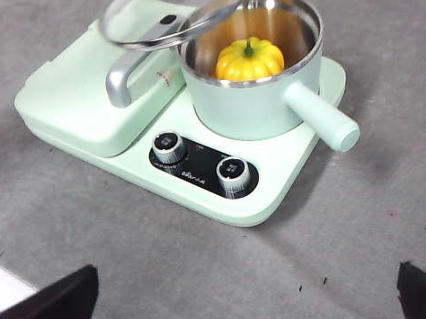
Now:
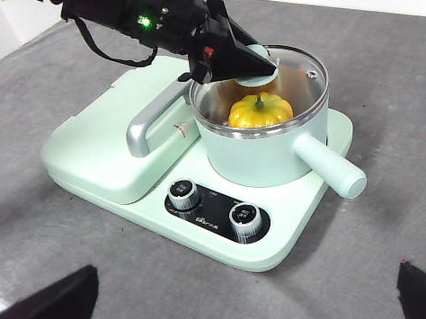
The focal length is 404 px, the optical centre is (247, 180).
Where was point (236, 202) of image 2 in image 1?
[224, 156]
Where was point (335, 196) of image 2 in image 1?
[326, 149]
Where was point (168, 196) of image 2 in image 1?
[152, 149]
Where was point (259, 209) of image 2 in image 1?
[247, 164]
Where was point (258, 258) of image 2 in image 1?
[246, 213]
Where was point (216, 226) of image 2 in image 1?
[202, 181]
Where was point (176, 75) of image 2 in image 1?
[159, 17]
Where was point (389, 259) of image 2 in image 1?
[377, 213]
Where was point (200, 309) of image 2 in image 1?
[188, 263]
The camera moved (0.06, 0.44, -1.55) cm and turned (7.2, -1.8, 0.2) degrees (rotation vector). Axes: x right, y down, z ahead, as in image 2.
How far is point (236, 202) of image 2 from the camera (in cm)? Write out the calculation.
In image 1: (224, 156)
Lens distortion: small
Corrected for the turn = (224, 156) rotated by (-7.2, 1.8, -0.2) degrees = (237, 207)
Parallax in y = 207 - 202 = 5 px, too small to triangulate
Estimated depth ≈ 46.3 cm
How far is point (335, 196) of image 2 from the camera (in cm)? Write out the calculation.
In image 1: (326, 149)
Lens distortion: small
Corrected for the turn = (326, 149) rotated by (-7.2, 1.8, -0.2) degrees = (339, 200)
Parallax in x = 339 - 335 = 4 px, too small to triangulate
Estimated depth ≈ 52.1 cm
